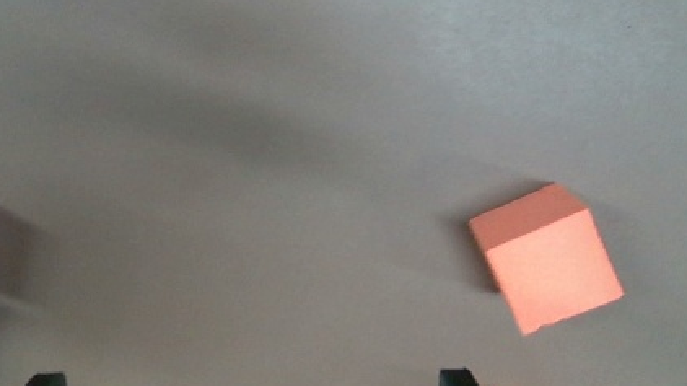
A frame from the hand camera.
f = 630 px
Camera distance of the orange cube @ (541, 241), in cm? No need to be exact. 36cm
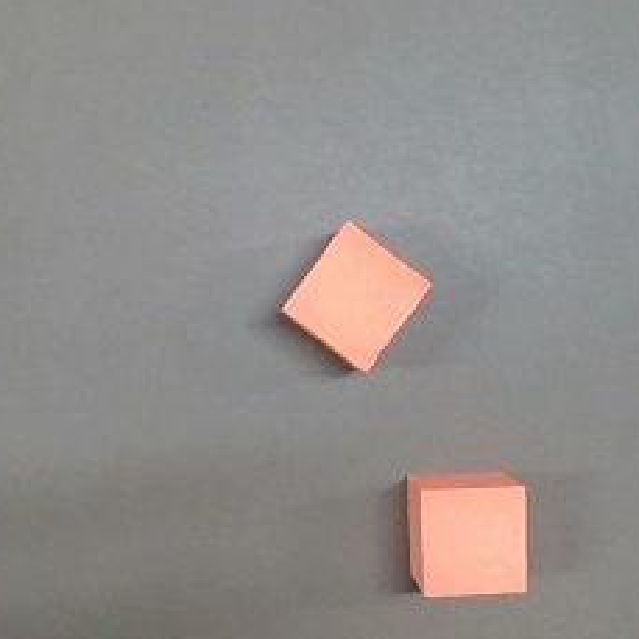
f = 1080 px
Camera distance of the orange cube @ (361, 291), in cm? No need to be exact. 60cm
